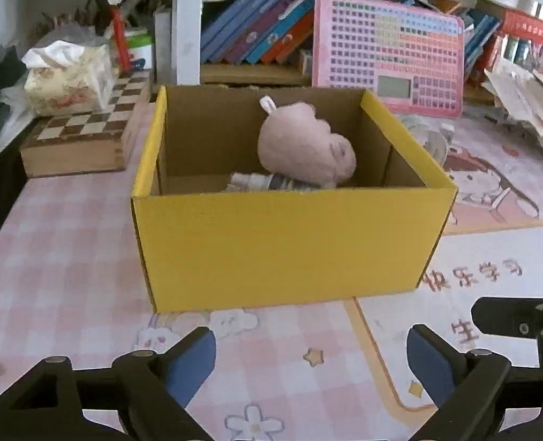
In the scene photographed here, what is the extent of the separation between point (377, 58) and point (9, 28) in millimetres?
769

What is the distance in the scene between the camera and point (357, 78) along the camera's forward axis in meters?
0.68

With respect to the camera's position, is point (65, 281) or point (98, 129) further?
point (98, 129)

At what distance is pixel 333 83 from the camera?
2.210 feet

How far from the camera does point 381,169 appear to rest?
409 millimetres

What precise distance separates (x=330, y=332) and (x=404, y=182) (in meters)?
0.15

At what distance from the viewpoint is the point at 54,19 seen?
2.184ft

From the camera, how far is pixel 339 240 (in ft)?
0.97

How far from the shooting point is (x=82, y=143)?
1.477 feet

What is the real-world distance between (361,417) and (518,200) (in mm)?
429

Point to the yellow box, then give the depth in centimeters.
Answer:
(291, 242), 28.9 centimeters

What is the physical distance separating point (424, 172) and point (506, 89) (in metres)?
0.55

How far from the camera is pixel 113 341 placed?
29.4cm

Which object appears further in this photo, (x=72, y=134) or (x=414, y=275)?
(x=72, y=134)

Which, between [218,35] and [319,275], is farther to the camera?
[218,35]

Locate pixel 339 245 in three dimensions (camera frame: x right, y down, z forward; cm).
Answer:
(5.1, 1.9, 29.9)

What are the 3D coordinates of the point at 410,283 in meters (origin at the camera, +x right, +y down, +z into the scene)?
(0.127, 0.058, 0.349)

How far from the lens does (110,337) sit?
0.30 metres
